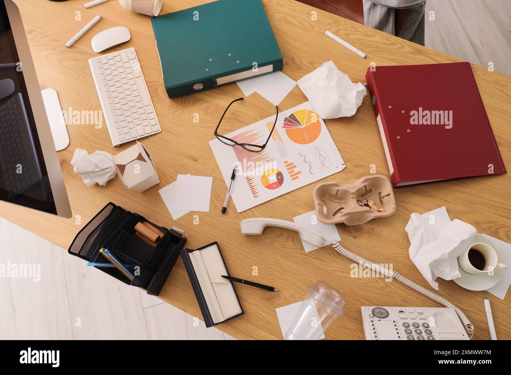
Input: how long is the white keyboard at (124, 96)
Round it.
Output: 0.26 meters
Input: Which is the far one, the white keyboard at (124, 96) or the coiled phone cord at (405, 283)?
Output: The white keyboard
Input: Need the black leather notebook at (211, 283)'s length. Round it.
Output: 0.19 meters
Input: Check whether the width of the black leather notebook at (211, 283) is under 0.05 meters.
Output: No
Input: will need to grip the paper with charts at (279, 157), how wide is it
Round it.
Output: 0.21 meters
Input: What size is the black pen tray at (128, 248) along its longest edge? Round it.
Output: 0.24 meters
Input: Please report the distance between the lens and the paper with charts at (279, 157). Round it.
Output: 1.27 meters
